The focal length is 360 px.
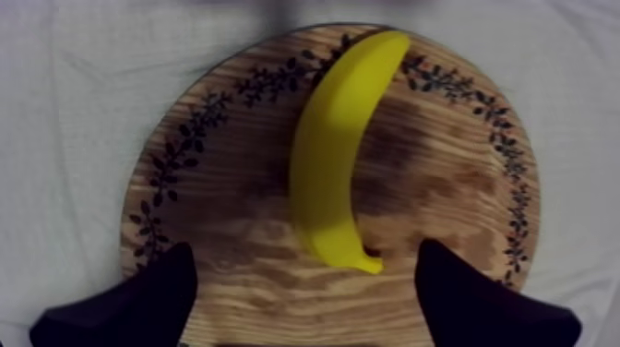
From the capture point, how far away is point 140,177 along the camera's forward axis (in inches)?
7.34

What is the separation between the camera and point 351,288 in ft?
0.77

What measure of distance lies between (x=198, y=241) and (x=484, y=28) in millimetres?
231

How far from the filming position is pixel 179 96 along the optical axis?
0.19 meters

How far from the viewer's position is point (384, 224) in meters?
0.23

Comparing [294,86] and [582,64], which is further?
[582,64]

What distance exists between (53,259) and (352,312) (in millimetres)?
217

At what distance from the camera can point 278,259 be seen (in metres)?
0.22

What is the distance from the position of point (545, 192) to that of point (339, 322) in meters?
0.19

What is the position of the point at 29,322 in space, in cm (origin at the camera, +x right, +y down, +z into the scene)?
(-23.5, 11.9, 20.1)

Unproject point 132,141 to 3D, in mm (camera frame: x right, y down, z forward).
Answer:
(-109, -19, 189)

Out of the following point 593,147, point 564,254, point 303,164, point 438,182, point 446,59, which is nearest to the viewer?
point 303,164

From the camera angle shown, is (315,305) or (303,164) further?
(315,305)

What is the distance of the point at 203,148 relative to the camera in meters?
0.19

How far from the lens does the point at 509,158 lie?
22.8 cm

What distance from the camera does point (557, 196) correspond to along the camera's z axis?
0.26 m

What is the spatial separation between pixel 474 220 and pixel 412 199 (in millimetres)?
54

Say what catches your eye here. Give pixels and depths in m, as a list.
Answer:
- banana [337, 148]: 0.175 m
- board [208, 175]: 0.197 m
